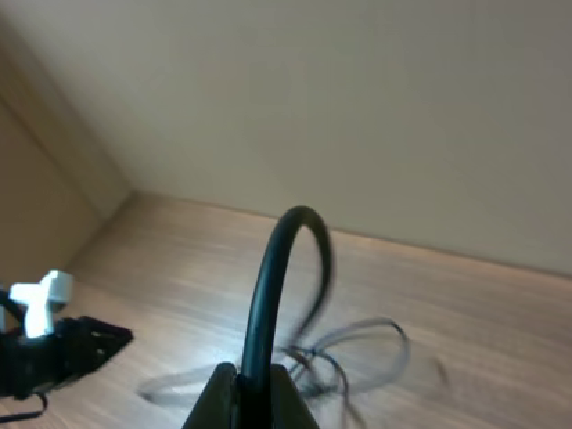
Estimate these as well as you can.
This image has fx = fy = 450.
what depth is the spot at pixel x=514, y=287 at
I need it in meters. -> 0.658
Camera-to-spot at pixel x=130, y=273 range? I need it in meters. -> 0.937
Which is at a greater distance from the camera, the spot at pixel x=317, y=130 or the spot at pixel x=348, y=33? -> spot at pixel x=317, y=130
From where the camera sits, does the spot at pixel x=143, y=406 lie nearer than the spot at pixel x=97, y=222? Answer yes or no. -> yes
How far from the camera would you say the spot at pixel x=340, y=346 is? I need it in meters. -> 0.677
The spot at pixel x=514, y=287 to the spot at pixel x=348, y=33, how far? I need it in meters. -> 0.423
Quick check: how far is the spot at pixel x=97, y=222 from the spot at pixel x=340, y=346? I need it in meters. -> 0.696
